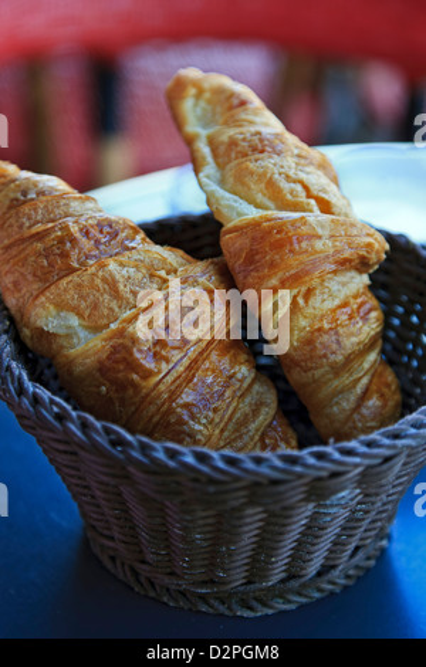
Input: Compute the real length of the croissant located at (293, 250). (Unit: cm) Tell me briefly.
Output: 13.5 cm, roughly.
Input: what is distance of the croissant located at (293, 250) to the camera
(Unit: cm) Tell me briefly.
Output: Roughly 33.0 cm from the viewpoint.
